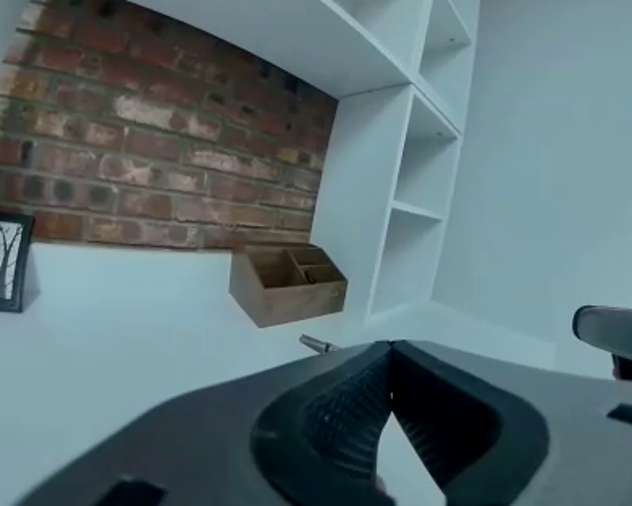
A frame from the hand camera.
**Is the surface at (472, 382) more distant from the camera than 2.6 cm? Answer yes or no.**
Yes

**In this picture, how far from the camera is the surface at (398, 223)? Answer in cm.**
Around 72.4 cm

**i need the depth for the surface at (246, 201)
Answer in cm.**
Around 60.1 cm

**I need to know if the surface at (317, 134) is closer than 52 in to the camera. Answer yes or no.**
Yes

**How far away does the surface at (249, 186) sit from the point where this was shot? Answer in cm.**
Around 59.5 cm

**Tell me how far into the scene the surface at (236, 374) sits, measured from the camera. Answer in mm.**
Around 315 mm

